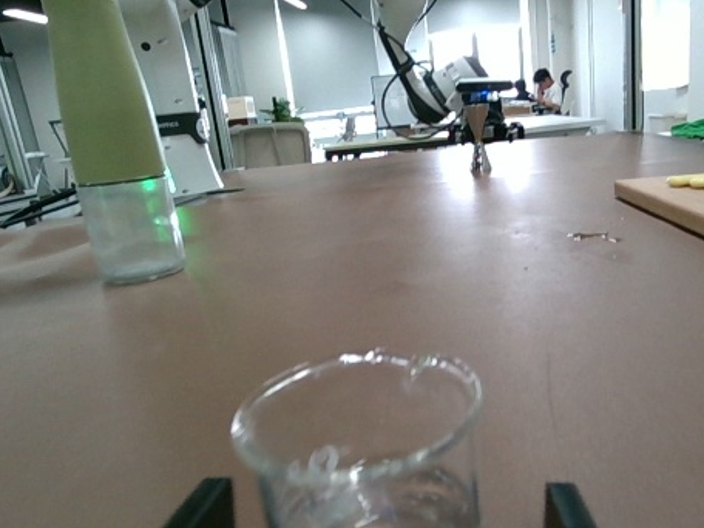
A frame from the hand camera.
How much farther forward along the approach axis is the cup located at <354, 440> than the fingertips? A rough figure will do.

5 centimetres

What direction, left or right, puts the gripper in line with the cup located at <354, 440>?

left

